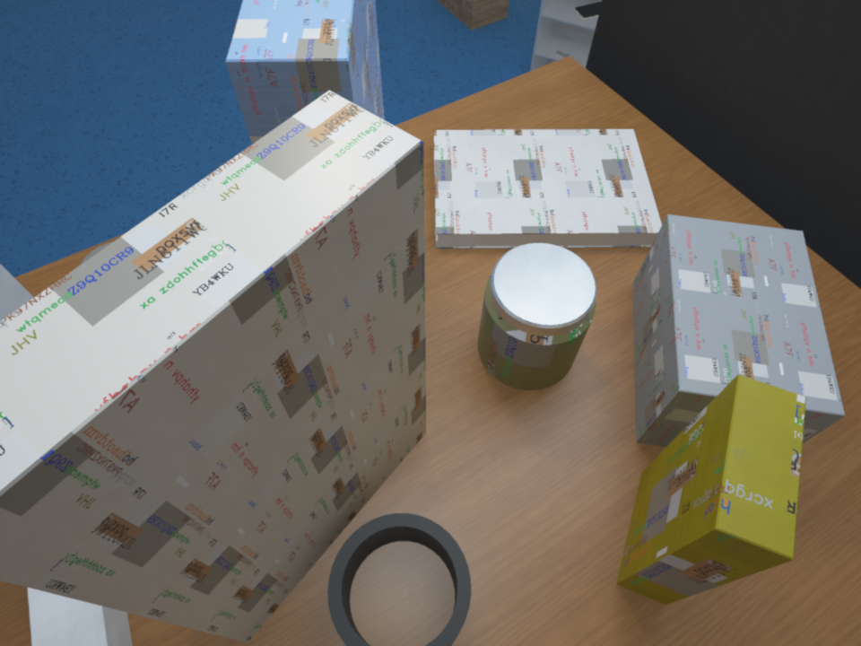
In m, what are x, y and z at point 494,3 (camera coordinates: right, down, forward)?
(0.260, -1.295, 2.340)

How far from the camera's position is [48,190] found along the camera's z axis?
6.210 ft

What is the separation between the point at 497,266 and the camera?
44.9 cm

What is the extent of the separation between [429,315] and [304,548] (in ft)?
0.789

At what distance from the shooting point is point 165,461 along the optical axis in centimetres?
20.4

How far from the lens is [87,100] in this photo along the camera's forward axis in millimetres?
2141

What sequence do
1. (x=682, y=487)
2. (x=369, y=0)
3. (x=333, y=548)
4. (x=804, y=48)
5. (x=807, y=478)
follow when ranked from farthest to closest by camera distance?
(x=804, y=48)
(x=807, y=478)
(x=333, y=548)
(x=369, y=0)
(x=682, y=487)

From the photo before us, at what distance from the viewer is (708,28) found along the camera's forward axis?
25.00 inches

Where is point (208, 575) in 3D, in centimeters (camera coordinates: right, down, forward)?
(-11.0, 12.5, 28.7)

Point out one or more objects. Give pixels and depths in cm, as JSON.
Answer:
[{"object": "book", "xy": [542, 189], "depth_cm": 60.6}, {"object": "box", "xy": [726, 324], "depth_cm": 42.6}]

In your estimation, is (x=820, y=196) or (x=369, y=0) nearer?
(x=369, y=0)

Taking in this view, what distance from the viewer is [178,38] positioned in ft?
7.717

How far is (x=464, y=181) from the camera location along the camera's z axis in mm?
612

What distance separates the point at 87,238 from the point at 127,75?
819 millimetres

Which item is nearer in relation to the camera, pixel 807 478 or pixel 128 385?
pixel 128 385

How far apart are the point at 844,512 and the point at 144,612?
0.491 metres

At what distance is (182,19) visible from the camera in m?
2.424

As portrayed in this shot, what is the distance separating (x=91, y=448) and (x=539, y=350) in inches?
12.89
